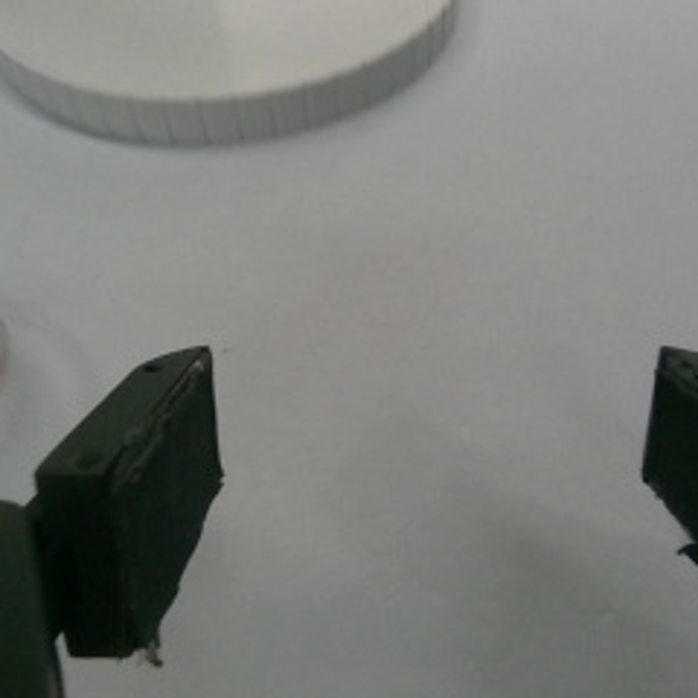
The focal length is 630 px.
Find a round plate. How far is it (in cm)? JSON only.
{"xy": [152, 71], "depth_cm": 18.6}
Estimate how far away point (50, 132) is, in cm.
19.1
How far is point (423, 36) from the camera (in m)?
0.203
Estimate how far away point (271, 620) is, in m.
0.114
